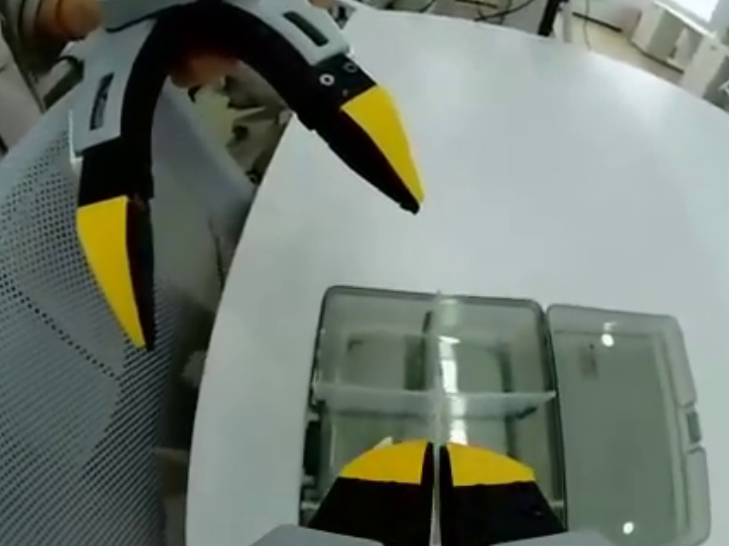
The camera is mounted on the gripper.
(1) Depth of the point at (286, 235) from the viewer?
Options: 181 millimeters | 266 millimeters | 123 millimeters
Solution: 266 millimeters
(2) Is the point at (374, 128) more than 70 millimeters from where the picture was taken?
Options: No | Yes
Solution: Yes
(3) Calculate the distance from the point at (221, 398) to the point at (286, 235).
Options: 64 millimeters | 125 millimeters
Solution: 125 millimeters
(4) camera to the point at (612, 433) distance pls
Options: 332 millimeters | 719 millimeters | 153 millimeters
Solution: 153 millimeters
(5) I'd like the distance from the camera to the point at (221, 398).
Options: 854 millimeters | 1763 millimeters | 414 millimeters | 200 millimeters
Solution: 200 millimeters
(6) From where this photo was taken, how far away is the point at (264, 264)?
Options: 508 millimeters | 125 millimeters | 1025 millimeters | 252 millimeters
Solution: 252 millimeters
